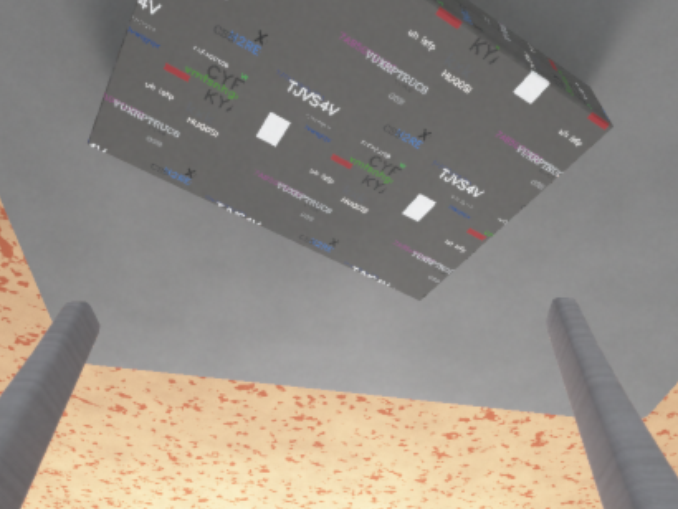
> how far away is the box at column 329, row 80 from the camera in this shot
The camera sees the box at column 329, row 80 at a depth of 19.7cm.
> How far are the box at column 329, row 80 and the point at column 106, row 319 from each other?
Straight-line distance, the box at column 329, row 80 to the point at column 106, row 319: 26.1cm.
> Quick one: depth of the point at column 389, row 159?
The z-distance from the camera to the point at column 389, row 159 is 22.0cm.
